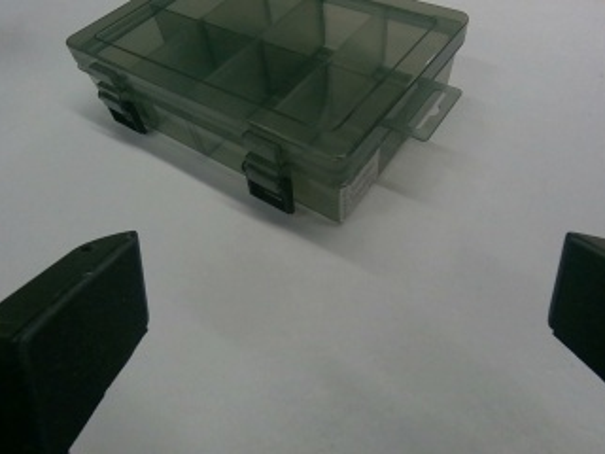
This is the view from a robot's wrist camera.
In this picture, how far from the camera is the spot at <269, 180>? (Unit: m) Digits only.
0.194

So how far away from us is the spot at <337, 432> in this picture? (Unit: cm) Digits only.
15.7

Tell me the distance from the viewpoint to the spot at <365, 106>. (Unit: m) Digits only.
0.186

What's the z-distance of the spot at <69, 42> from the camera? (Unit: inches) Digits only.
9.6

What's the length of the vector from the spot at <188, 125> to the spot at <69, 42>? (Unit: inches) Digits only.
3.7

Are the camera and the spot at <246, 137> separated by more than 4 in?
yes

